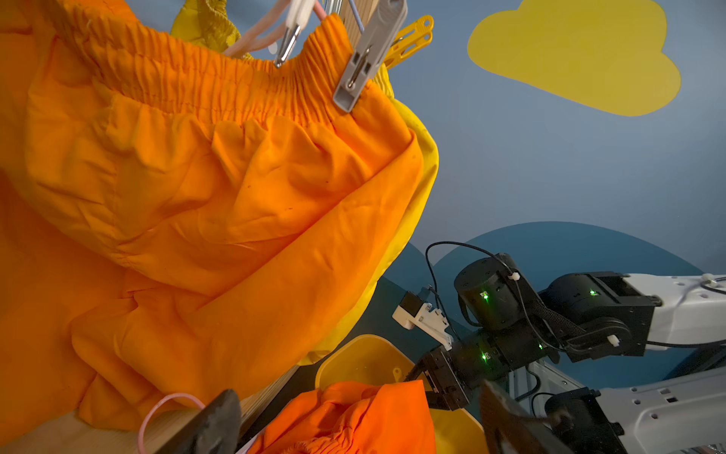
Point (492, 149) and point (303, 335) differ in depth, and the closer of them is point (303, 335).
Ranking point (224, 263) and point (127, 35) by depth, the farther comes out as point (224, 263).
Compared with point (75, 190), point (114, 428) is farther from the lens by 97 mm.
